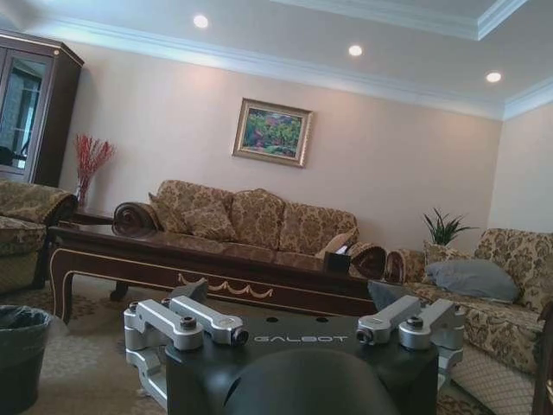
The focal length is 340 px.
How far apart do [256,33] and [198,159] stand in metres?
1.435

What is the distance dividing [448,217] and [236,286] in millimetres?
3111

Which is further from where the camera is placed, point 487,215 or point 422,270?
point 487,215

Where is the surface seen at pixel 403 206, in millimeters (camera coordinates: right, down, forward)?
(1488, -43, 3822)

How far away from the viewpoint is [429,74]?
3.599 m

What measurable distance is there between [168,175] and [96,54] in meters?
1.594

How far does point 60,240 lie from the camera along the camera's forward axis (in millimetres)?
1606

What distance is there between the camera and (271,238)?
341.4cm

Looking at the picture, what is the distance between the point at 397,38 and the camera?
306.1 centimetres

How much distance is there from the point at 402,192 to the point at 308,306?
8.633 feet

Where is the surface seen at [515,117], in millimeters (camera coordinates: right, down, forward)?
(2738, -1048, 3771)

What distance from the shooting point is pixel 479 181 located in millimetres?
3874

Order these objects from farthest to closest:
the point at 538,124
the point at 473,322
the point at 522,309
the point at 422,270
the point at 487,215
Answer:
the point at 487,215
the point at 538,124
the point at 422,270
the point at 522,309
the point at 473,322

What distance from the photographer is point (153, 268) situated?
161.5 cm

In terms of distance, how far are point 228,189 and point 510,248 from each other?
8.615ft

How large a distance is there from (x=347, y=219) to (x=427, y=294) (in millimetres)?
1488

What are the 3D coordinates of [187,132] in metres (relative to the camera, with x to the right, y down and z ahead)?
(-0.953, -0.863, 3.767)

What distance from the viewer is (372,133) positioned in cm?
385.0

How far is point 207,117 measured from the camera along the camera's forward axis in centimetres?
378.3

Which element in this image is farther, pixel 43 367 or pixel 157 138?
pixel 157 138

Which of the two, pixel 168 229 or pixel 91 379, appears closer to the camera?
pixel 91 379

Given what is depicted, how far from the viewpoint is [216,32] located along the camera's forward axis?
3.502 m

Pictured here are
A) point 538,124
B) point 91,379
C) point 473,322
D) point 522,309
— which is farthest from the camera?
point 538,124
